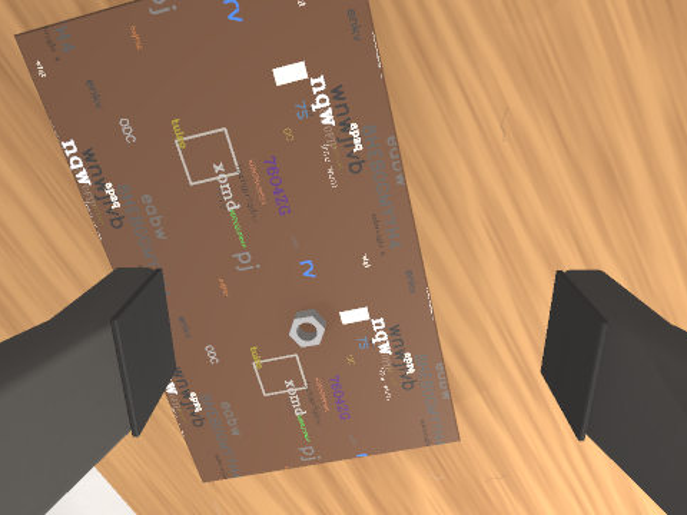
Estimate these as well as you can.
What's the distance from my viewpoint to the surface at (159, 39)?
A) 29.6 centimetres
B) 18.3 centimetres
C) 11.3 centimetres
B

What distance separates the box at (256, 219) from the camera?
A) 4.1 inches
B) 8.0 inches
B

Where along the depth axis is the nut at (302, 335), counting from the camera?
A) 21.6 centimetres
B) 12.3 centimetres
A

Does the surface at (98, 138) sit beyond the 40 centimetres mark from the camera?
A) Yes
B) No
B

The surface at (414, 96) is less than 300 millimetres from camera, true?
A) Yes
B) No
A

